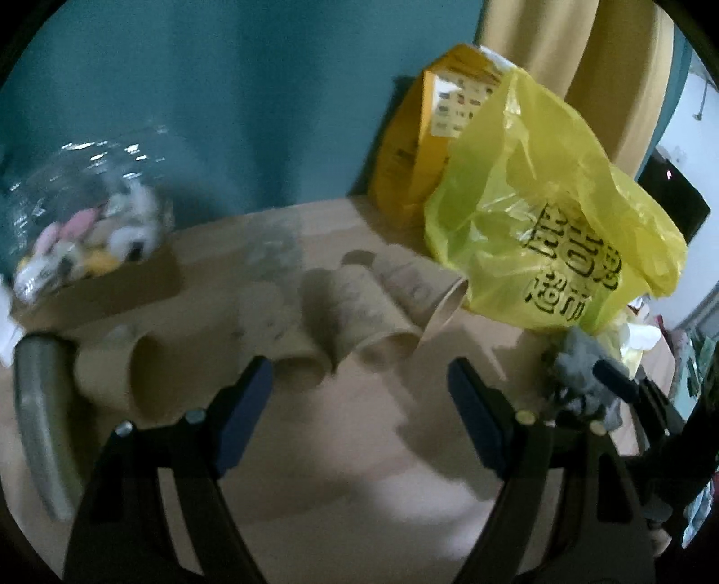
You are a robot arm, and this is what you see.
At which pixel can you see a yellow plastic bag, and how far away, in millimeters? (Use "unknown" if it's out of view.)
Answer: [548, 225], 247 mm
